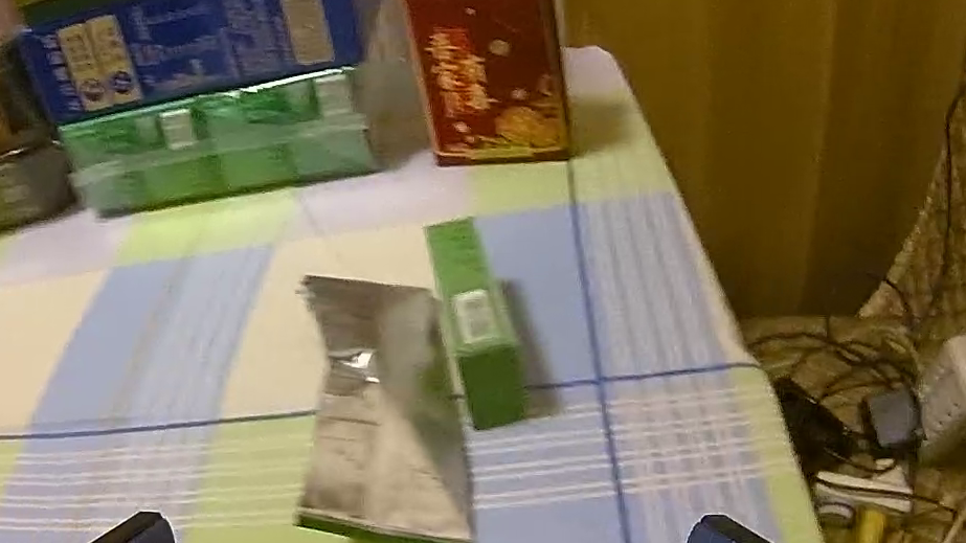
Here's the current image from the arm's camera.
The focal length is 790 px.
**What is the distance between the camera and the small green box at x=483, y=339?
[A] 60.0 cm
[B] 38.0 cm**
B

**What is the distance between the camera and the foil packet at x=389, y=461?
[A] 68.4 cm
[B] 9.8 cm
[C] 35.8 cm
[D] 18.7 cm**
C

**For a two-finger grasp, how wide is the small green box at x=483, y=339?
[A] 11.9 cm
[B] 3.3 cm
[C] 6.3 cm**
B

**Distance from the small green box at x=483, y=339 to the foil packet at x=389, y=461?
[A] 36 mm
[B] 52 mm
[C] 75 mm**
C

